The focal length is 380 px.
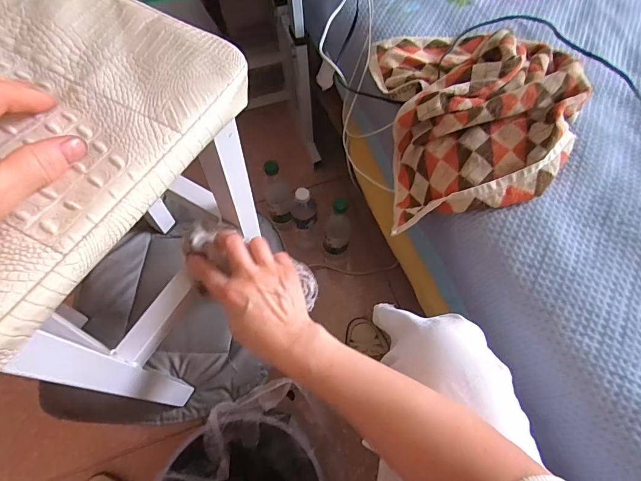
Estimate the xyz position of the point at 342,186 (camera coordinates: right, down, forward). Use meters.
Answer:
(0.064, -0.151, 1.069)

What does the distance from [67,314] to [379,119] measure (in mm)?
635

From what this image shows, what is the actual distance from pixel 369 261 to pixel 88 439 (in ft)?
2.371

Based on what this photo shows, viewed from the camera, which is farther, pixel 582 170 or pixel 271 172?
pixel 271 172

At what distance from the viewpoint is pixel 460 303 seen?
63.0cm

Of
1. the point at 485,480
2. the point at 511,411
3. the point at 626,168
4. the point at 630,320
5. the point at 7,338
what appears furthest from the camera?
the point at 626,168

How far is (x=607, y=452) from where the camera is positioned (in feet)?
1.348

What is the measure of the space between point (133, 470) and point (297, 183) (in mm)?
768

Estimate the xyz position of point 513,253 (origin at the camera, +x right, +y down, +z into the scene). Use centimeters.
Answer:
(26.5, 1.7, 51.2)

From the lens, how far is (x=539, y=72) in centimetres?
57.3

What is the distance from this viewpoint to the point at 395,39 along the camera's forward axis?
0.693 m

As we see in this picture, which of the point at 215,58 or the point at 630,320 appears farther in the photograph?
the point at 630,320

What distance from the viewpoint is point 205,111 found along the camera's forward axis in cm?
27.3

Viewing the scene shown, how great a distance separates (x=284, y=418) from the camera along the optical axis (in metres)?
0.578

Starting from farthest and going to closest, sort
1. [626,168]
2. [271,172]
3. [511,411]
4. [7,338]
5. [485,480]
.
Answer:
[271,172], [626,168], [511,411], [485,480], [7,338]

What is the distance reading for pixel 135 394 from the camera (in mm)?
425

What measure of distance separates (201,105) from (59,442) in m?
0.868

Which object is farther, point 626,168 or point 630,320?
point 626,168

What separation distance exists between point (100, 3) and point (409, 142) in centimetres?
45.2

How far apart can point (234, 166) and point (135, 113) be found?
4.82 inches

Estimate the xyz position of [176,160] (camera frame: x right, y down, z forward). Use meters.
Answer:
(-0.096, -0.053, 0.262)

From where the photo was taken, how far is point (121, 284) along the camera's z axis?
0.666 metres

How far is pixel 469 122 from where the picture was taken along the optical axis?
1.837 ft
